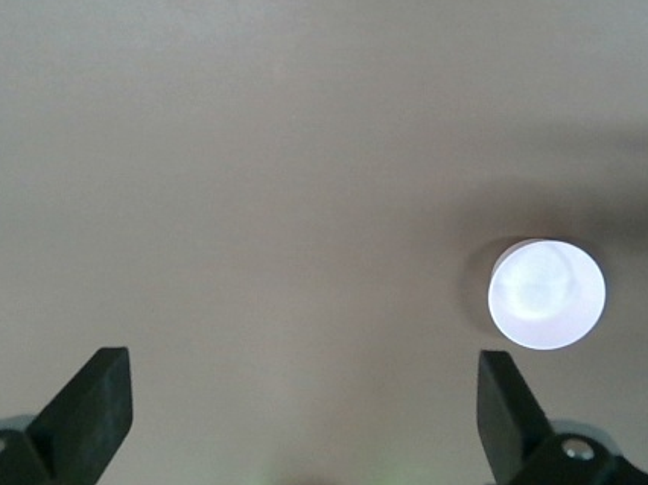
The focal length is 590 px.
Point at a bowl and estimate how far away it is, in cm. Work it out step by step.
Position in the image: (546, 292)
Edges: (487, 294), (606, 294)
Apparent size = 606 - 487 = 119 px
Real size ≈ 12.0 cm
Distance from the camera = focal length · real size / apparent size = 590 · 12.0 / 119 = 59.5 cm
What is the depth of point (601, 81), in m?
0.60
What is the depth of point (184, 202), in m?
0.65
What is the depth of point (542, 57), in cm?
59.9
